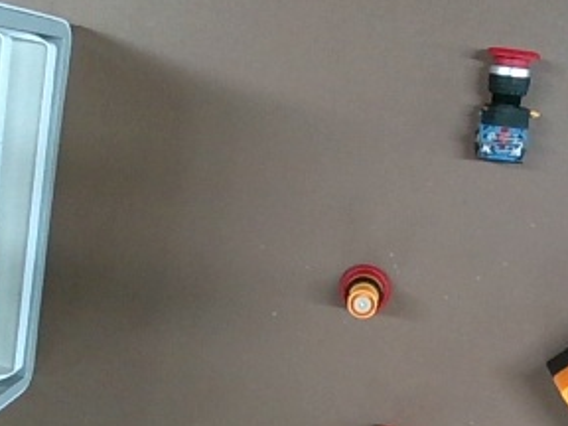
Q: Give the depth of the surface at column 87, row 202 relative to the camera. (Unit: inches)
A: 23.9in.
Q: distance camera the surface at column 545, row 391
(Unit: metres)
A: 0.573m.
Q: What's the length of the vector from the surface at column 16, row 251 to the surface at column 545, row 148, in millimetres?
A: 392mm.
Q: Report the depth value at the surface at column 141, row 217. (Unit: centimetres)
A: 60.2cm.
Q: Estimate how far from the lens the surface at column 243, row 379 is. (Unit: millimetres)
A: 608mm.
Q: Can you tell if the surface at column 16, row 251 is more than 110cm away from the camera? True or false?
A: False.
